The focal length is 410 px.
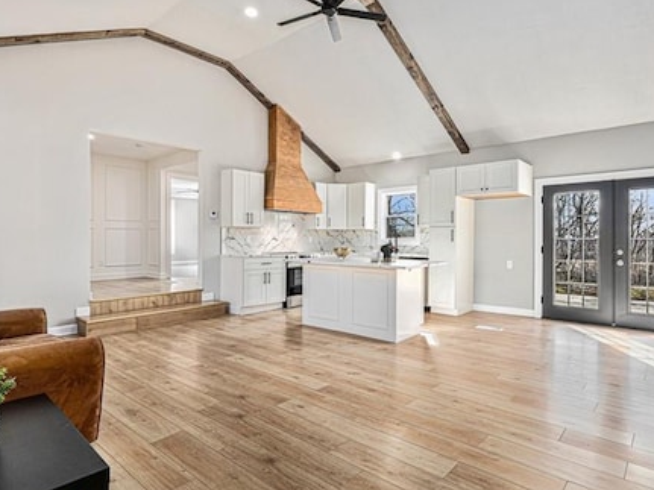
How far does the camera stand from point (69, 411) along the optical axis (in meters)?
2.23

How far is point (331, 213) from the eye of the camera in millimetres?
8529

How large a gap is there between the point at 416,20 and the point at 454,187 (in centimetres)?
257

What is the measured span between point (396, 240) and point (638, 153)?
416 centimetres

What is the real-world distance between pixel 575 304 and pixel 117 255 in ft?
27.8

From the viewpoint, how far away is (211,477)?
2163 millimetres

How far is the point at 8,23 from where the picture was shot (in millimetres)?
4482

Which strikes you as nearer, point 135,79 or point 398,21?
point 398,21

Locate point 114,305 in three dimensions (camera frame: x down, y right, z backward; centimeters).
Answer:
(84, -290, -589)

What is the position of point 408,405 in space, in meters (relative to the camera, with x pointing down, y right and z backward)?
(1.18, 0.61, -2.96)

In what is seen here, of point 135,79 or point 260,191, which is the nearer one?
point 135,79

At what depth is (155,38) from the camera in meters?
6.01

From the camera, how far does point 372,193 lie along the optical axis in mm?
8199

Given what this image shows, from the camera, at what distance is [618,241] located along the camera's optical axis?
209 inches

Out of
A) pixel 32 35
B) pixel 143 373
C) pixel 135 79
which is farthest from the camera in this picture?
pixel 135 79

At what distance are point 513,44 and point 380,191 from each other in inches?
155

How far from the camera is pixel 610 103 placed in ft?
16.4

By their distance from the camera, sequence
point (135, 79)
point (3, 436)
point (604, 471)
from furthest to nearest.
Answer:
point (135, 79) → point (604, 471) → point (3, 436)

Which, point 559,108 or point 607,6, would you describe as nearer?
point 607,6

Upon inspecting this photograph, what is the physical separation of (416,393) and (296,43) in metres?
5.22

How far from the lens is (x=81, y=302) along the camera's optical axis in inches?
221

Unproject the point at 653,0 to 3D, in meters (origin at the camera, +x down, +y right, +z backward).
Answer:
(-2.35, 3.15, -3.70)

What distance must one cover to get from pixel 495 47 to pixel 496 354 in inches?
144
